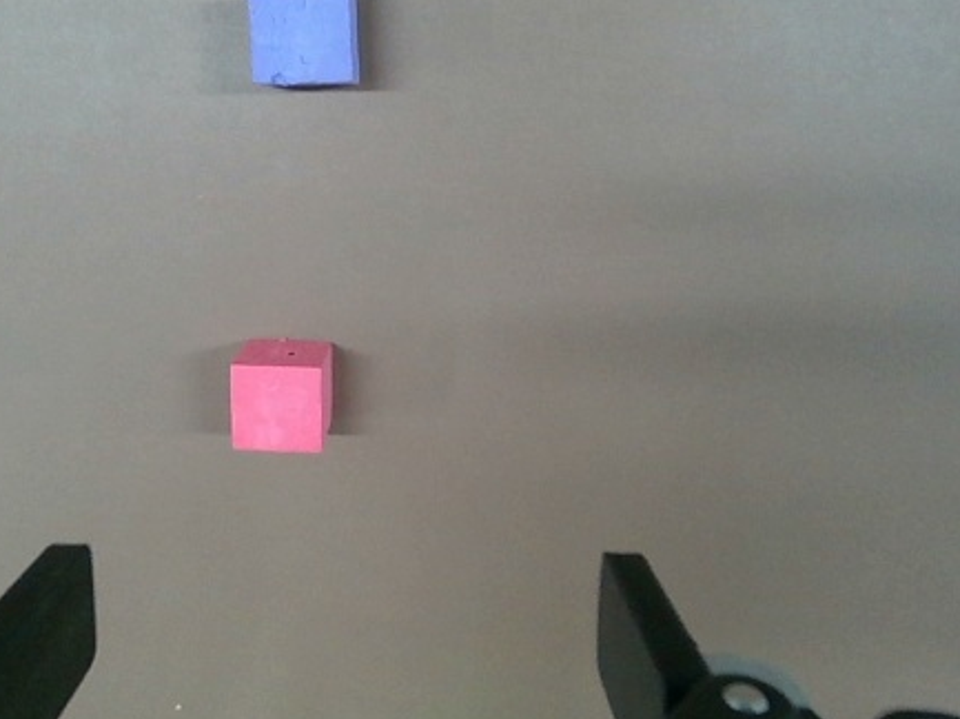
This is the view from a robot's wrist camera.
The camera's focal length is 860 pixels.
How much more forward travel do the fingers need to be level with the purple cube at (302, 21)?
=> ~14.5 inches
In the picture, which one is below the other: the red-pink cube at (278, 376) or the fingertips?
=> the fingertips
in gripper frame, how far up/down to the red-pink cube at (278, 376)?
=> down by 1.5 inches
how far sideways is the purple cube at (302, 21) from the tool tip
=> left by 2.0 inches
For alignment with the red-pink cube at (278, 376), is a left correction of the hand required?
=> yes
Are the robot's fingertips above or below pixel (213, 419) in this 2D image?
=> below
